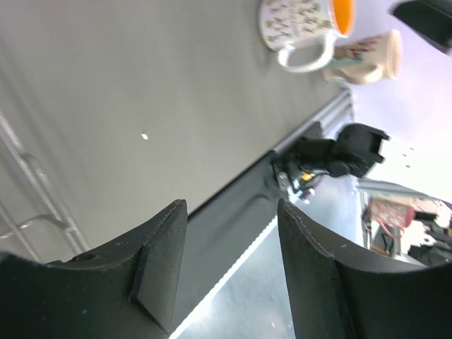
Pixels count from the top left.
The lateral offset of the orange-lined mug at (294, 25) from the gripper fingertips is 9 cm right.
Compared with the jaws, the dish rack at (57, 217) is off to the left.
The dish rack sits 25 cm from the camera.
